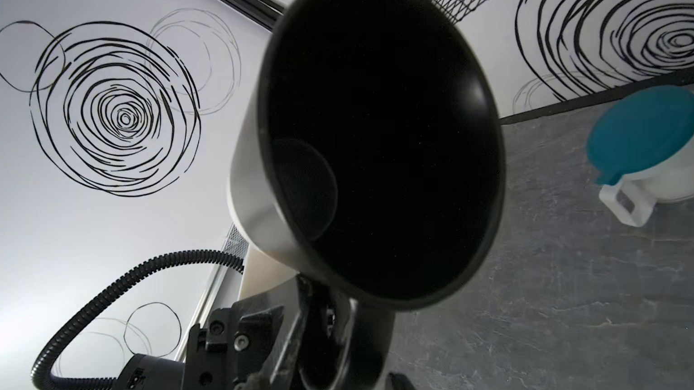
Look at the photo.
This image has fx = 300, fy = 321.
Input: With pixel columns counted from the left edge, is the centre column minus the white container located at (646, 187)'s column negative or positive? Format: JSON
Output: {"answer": "negative"}
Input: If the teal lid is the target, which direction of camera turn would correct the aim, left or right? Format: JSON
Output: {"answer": "right"}
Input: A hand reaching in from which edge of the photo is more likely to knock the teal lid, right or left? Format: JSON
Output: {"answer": "right"}
